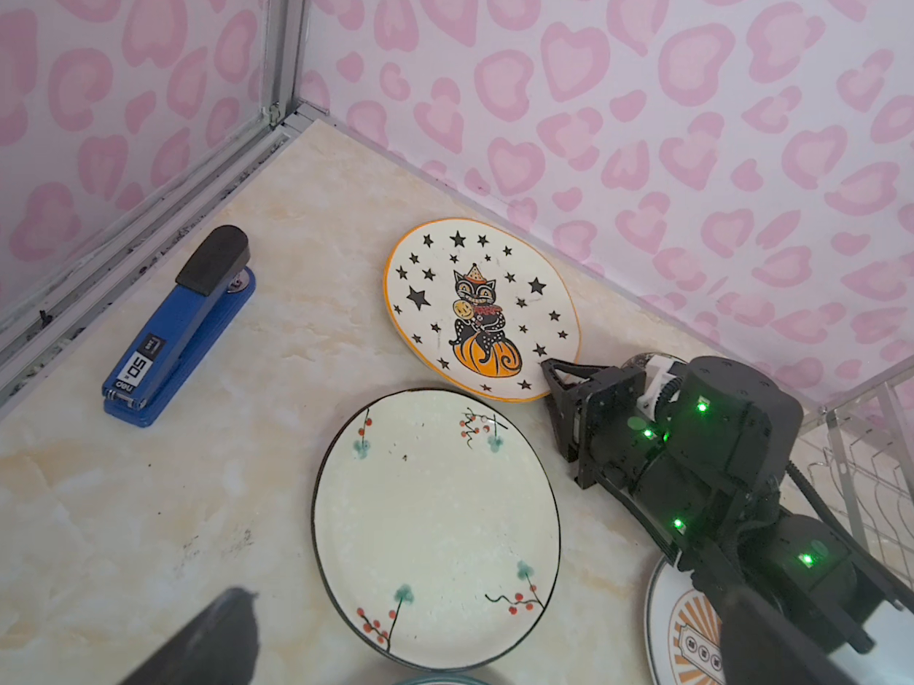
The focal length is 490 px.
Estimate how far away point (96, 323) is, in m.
0.372
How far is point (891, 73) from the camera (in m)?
0.458
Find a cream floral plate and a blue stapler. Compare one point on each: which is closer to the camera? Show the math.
Cream floral plate: at (436, 518), depth ≈ 39.1 cm
Blue stapler: at (178, 336), depth ≈ 34.3 cm
Comparison: 34.3 < 39.1
Answer: blue stapler
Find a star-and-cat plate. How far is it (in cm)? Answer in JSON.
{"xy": [479, 303], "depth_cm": 52.7}
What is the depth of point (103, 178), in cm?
42.3
